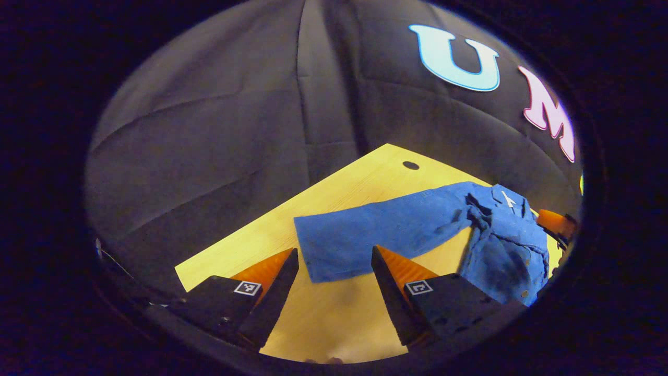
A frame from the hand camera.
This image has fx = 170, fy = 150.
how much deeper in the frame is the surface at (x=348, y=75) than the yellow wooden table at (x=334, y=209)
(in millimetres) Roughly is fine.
Close to 202 millimetres.

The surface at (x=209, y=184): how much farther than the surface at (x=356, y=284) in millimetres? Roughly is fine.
291 millimetres farther.

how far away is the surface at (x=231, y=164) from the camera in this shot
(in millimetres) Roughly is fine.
Around 515 millimetres.

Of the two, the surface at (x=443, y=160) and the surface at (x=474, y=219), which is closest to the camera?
The surface at (x=474, y=219), by the look of it.

